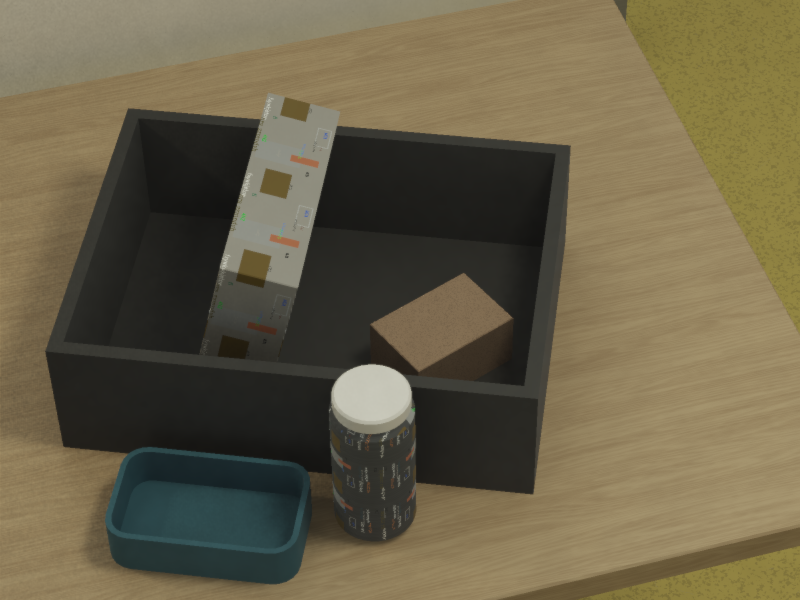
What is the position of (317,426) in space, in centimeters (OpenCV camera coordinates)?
(-6.7, 10.3, 180.3)

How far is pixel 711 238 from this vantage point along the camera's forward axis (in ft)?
6.673

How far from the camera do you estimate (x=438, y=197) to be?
199.8cm

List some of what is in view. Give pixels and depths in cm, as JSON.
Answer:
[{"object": "jar", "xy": [373, 452], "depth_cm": 170.8}, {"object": "box", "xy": [445, 334], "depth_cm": 187.8}]

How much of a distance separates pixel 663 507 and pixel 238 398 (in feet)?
1.184

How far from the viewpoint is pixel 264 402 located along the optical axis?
5.876ft

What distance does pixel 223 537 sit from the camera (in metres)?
1.797

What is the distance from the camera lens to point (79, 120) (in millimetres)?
2159

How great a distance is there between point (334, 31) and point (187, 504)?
0.656 metres

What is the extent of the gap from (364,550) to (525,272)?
343 millimetres

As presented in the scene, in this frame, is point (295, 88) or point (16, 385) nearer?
point (16, 385)

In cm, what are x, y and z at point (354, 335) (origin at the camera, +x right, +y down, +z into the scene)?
(-4.0, 3.1, 195.1)

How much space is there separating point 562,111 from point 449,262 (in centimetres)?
23.9

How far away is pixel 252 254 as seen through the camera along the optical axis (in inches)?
70.16

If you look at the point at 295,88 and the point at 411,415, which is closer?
the point at 411,415

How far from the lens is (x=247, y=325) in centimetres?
180.9

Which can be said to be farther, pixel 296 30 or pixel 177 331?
pixel 296 30

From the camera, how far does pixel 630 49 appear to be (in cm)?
222.3
